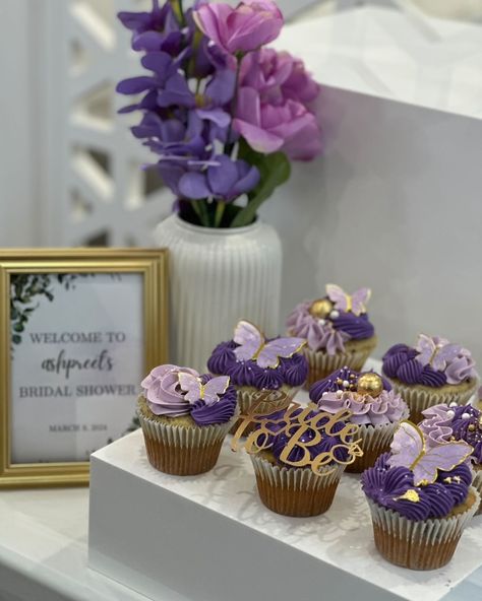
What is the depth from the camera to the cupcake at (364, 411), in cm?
129.1
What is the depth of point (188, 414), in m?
1.278
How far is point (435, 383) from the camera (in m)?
1.362
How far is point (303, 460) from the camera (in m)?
1.231
